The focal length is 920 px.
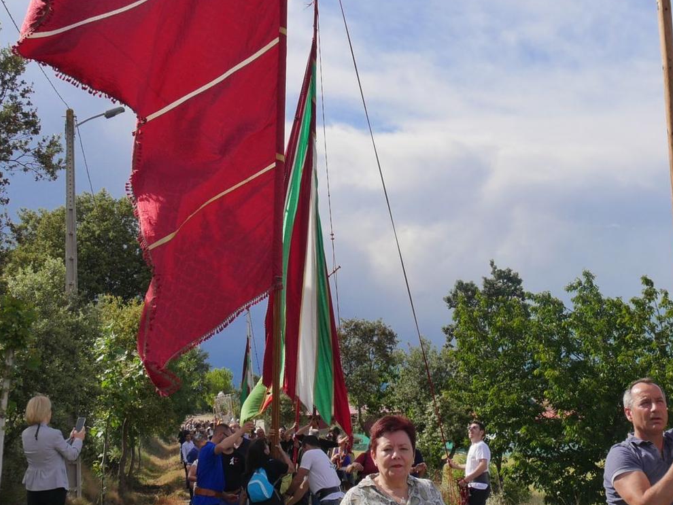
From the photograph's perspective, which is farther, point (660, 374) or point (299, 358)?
point (660, 374)

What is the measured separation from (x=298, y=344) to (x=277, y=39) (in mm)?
4015

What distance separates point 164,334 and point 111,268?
37758 mm

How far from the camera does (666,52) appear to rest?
13.3 feet

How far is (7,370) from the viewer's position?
11.0 m

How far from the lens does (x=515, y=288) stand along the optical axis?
57170 millimetres

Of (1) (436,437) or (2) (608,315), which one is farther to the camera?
(1) (436,437)

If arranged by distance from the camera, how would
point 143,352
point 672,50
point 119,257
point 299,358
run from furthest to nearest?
point 119,257
point 299,358
point 143,352
point 672,50

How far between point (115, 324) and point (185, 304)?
1444 centimetres

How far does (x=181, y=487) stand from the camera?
1060 inches

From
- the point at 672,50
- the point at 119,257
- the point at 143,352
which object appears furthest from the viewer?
the point at 119,257

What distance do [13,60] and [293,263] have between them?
7379mm

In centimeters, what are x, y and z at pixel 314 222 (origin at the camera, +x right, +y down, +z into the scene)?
(-30, -41, 1242)

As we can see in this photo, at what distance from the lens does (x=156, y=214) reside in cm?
622

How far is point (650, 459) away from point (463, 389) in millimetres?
12505

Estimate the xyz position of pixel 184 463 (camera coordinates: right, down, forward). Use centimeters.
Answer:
(-278, 384, 1714)

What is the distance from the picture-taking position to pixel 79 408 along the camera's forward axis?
1572 centimetres

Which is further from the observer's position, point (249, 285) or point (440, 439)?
point (440, 439)

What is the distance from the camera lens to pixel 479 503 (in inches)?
423

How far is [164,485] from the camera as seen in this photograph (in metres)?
27.2

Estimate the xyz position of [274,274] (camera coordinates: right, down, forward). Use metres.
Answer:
(-0.44, 0.15, 6.57)

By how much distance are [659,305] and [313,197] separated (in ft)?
21.3

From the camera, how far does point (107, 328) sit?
1830 centimetres
